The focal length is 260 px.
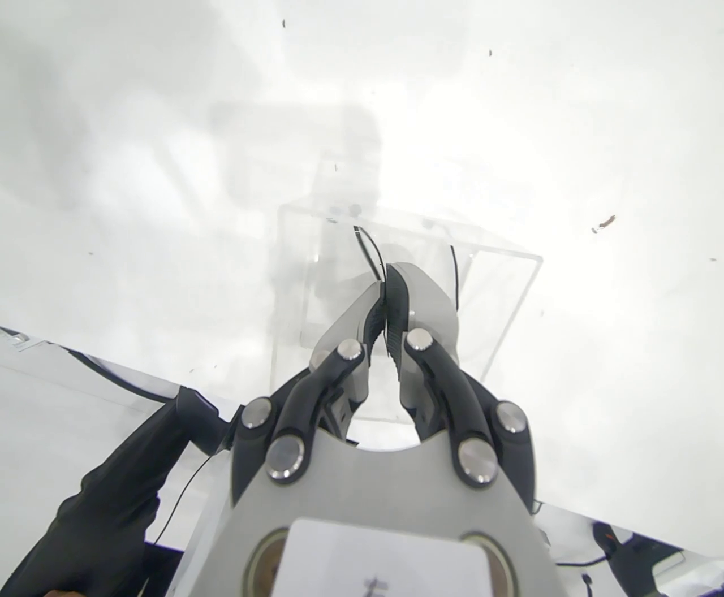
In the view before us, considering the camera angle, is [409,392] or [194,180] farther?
[194,180]

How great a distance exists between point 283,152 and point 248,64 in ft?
0.102

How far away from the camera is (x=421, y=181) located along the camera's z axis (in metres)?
0.117

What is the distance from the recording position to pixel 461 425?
6.2cm

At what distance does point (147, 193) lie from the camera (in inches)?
4.41

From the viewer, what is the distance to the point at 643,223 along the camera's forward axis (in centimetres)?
13.3

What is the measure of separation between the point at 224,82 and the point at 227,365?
0.473ft

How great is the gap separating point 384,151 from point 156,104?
9.2 centimetres

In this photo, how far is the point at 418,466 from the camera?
0.188 feet

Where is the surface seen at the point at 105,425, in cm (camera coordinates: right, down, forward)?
(-114.8, 60.4, 103.8)

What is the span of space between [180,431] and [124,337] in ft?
2.433

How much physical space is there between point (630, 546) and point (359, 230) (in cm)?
252.3

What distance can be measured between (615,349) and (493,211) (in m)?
0.135

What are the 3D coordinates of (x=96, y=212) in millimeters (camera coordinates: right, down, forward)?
(-130, -30, 114)

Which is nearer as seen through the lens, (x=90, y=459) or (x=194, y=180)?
(x=194, y=180)

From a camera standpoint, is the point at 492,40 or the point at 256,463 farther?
the point at 492,40

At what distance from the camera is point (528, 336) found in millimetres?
159

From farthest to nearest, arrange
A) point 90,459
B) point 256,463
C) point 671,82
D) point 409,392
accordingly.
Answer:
point 90,459 → point 671,82 → point 409,392 → point 256,463

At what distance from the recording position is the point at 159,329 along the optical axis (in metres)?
0.140

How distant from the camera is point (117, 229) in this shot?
11.7 cm

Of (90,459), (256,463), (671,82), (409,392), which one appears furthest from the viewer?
(90,459)

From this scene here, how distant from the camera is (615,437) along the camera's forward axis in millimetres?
208

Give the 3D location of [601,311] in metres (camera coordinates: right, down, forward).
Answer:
(0.134, 0.020, 0.155)
